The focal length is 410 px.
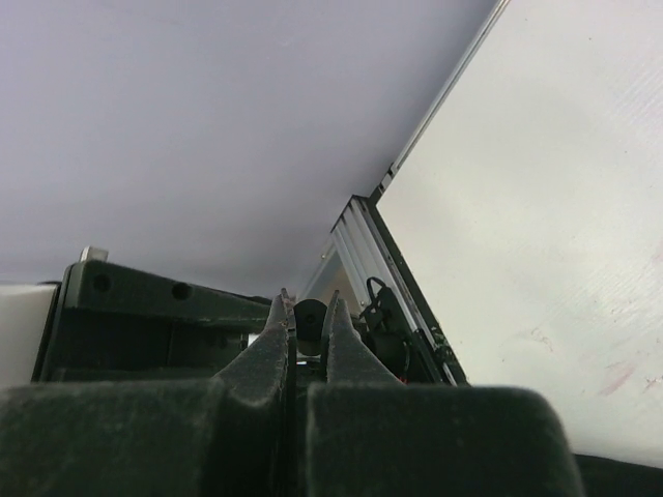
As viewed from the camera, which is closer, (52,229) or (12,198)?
(12,198)

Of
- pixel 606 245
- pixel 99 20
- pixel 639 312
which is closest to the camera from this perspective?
pixel 639 312

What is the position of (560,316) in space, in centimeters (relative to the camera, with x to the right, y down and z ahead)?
(21.3, 6.2, 37.9)

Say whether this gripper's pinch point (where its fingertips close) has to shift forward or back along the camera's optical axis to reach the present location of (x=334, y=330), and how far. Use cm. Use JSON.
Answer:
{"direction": "back", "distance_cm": 4.3}

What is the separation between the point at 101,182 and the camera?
1.861 ft

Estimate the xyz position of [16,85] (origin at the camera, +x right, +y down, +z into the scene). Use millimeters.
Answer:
(-359, -186, 453)

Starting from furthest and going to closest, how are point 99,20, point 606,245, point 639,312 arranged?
point 99,20
point 606,245
point 639,312

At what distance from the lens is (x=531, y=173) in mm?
425

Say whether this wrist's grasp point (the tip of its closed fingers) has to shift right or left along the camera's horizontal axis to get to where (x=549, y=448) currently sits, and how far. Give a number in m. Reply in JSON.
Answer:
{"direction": "right", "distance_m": 0.023}

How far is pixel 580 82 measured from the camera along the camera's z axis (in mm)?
391

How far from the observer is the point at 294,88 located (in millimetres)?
548

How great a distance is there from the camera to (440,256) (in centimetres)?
52.4

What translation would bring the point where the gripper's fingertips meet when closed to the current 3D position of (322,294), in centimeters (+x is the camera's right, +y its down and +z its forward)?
(-1.6, 6.5, 63.7)

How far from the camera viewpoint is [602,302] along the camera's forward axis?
0.350 m

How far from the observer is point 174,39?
0.465 meters

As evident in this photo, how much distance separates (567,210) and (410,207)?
0.231m

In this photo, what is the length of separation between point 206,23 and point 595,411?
0.556 metres

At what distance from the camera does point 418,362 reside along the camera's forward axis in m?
0.525

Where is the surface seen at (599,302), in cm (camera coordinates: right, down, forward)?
(23.2, 4.6, 35.2)

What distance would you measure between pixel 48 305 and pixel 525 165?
17.08 inches

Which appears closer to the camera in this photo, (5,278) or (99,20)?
(99,20)

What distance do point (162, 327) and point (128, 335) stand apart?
0.052ft

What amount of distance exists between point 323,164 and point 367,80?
0.146 meters

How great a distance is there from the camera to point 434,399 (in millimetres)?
33

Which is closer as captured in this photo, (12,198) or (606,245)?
(606,245)

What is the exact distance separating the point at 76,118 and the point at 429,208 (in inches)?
18.26

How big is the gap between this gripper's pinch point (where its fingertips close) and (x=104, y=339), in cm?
9.7
